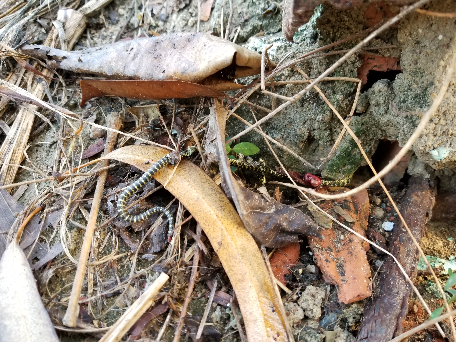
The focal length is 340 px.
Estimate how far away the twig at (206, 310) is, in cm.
26.5
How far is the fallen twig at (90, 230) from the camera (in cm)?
29.2
